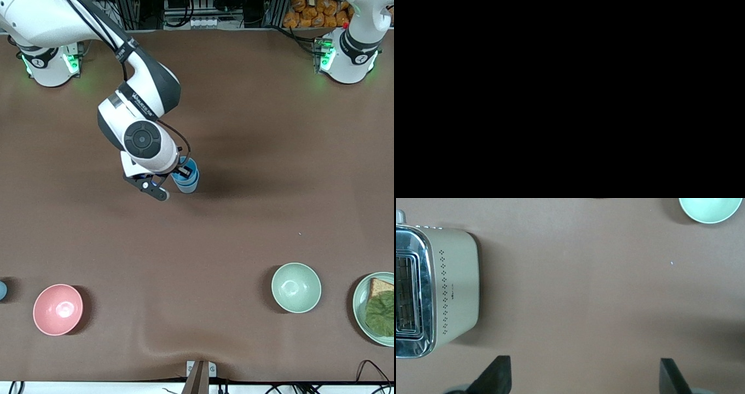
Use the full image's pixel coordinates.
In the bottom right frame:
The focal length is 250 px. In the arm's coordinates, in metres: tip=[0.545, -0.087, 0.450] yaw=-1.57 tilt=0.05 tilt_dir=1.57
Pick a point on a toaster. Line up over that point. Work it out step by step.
Toaster: at (437, 290)
Going straight down, the gripper lands at: (606, 285)
Error right in the image ≈ -0.306 m
Error up in the image ≈ 0.016 m
Image right, in the arm's axes = (cos(yaw), sin(yaw)) = (cos(-1.57), sin(-1.57)) = (0.001, -1.000)
Image up, in the arm's axes = (-sin(yaw), cos(yaw)) = (1.000, 0.001)
Move = error right × image right + error up × image up = -0.306 × (0.001, -1.000) + 0.016 × (1.000, 0.001) = (0.016, 0.306) m
Target = tip + move = (0.545, -0.087) + (0.016, 0.306) = (0.561, 0.219) m
Length of the move = √(0.016² + 0.306²) = 0.306 m
Lined up before the move (within 0.02 m)? 0.306 ≥ 0.02, so no
